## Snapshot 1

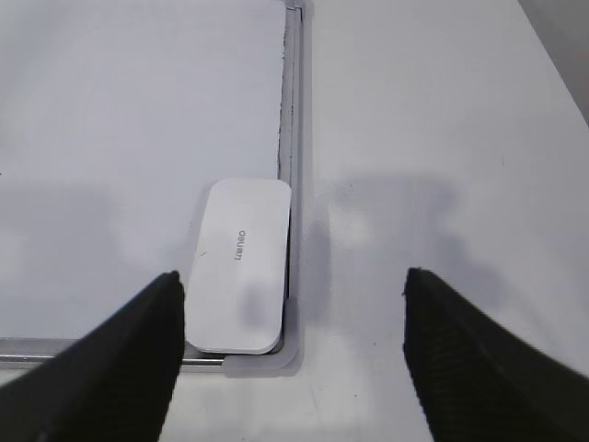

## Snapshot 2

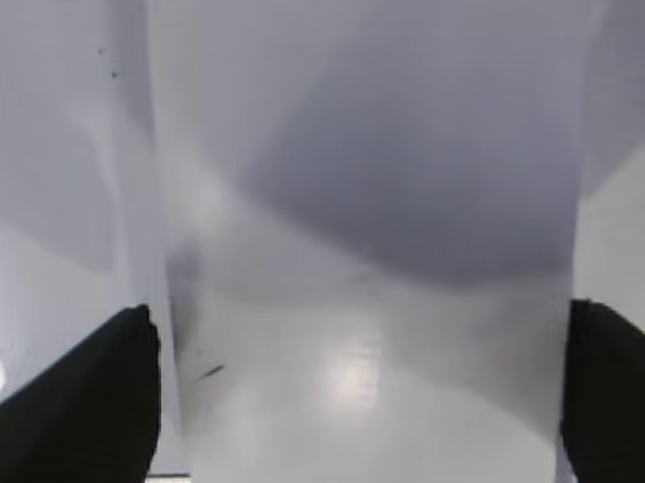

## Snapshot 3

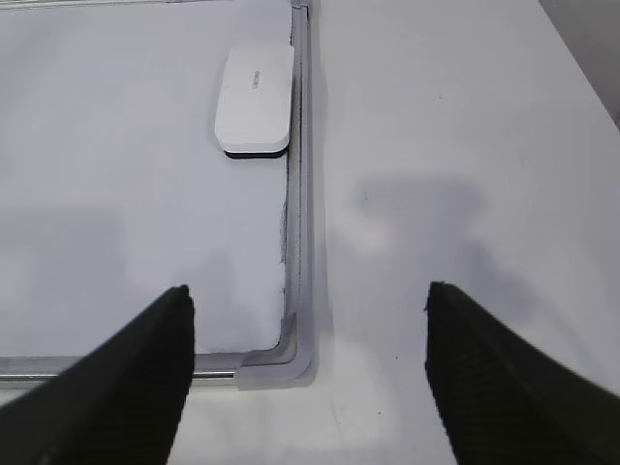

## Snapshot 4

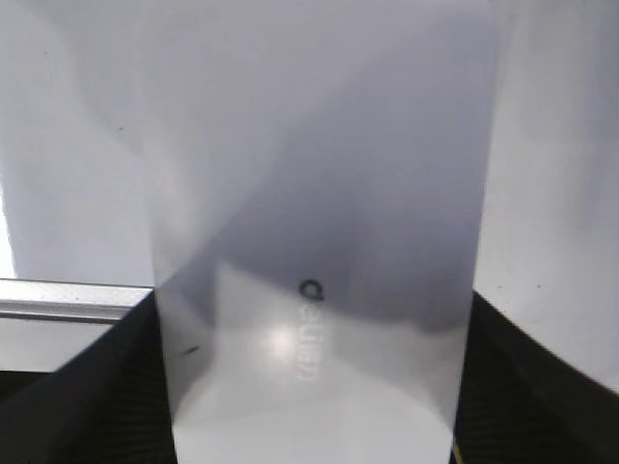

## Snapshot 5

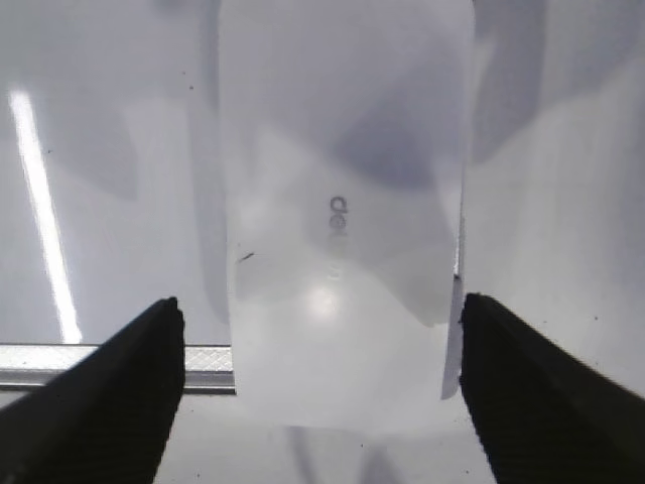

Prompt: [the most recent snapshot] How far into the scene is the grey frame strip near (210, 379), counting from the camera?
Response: Looking through the camera, the grey frame strip near (210, 379) is about 18.0 cm away.

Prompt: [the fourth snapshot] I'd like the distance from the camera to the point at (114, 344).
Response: Along the camera's viewing axis, the point at (114, 344) is 9.0 cm out.

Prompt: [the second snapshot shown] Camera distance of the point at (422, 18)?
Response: The point at (422, 18) lies at roughly 9.5 cm from the camera.

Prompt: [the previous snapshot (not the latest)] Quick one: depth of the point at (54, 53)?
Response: From the lens, the point at (54, 53) is about 19.4 cm away.

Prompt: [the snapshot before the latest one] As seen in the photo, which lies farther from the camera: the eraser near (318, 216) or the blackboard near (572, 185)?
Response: Of the eraser near (318, 216) and the blackboard near (572, 185), the camera is farther from the blackboard.

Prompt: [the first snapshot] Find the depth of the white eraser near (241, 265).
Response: Measured from the camera, the white eraser near (241, 265) is 28.8 cm away.

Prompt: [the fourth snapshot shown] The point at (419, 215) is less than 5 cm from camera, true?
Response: Nope.

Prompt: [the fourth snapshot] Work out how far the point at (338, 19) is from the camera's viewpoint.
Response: The point at (338, 19) lies at roughly 8.0 cm from the camera.

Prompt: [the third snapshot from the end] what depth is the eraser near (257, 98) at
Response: From the lens, the eraser near (257, 98) is about 39.8 cm away.

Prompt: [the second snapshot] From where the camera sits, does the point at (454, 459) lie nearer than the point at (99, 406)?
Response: Nope.

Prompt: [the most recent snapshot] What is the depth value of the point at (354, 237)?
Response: Measured from the camera, the point at (354, 237) is 12.7 cm away.

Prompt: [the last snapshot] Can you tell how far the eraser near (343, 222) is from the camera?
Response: The range from the camera to the eraser near (343, 222) is 12.6 cm.

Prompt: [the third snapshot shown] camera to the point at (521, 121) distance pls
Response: The scene depth at the point at (521, 121) is 42.2 cm.

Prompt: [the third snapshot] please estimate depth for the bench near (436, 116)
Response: The bench near (436, 116) sits 42.9 cm from the camera.

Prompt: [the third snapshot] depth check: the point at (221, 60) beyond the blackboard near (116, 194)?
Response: Yep.

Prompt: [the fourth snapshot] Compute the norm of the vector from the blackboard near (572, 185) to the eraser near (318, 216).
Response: Going straight from the blackboard near (572, 185) to the eraser near (318, 216) covers 17.1 cm.

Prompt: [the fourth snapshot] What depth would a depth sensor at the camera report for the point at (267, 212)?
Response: The point at (267, 212) appears at a camera distance of 9.0 cm.

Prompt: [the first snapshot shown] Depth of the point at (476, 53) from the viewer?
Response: The distance from the camera to the point at (476, 53) comes out to 48.6 cm.

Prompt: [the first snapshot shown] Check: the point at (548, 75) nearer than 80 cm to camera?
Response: Yep.

